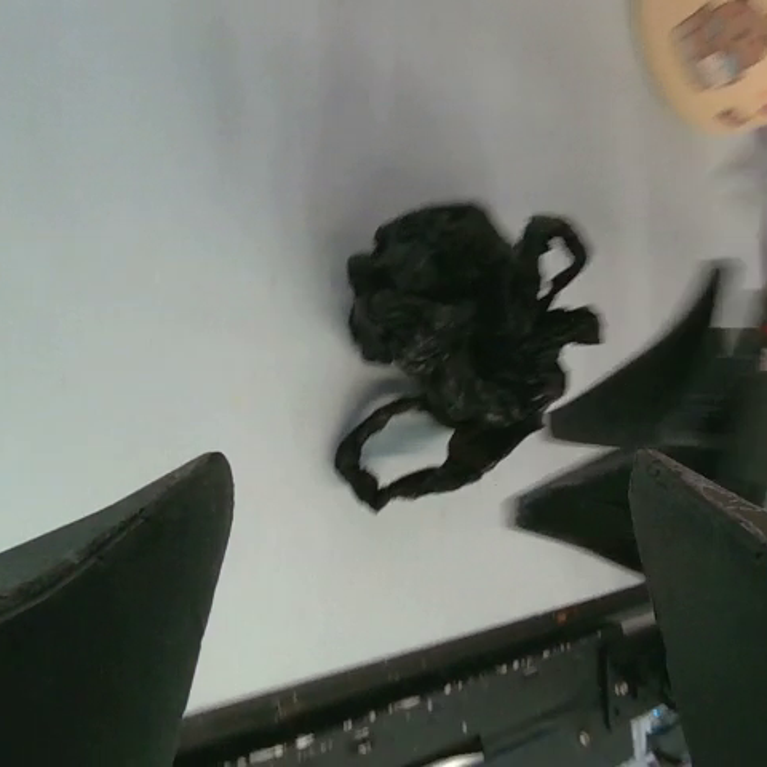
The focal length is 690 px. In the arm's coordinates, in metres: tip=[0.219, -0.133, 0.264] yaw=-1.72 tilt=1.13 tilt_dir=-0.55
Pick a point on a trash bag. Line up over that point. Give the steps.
Trash bag: pixel (454, 320)
Going straight down, the gripper lands at: (119, 464)
Gap right in the picture ~ 0.163 m
Gap up in the picture ~ 0.081 m
Picture right, in the arm's axes = (cos(yaw), sin(yaw)) = (cos(-1.72), sin(-1.72)) = (-0.149, -0.989)
Picture up, in the arm's axes = (-sin(yaw), cos(yaw)) = (0.989, -0.149)
Move = gap right * picture right + gap up * picture up = 0.163 * (-0.149, -0.989) + 0.081 * (0.989, -0.149) = (0.056, -0.173) m
Target = tip + move = (0.219, -0.133) + (0.056, -0.173) = (0.275, -0.306) m
Length of the move = sqrt(0.056**2 + (-0.173)**2) = 0.182 m
Lined up to begin with (within 0.02 m)? 0.182 >= 0.02, so no
